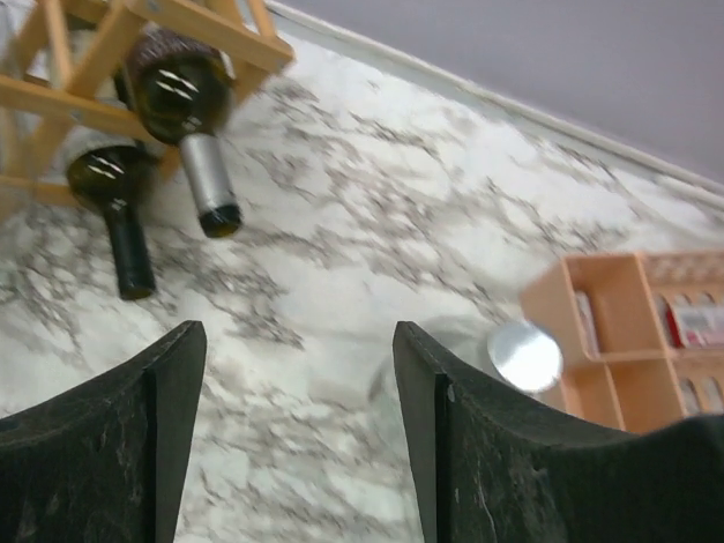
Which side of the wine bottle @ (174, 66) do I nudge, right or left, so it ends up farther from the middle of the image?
right
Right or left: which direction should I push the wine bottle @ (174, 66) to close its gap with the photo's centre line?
right
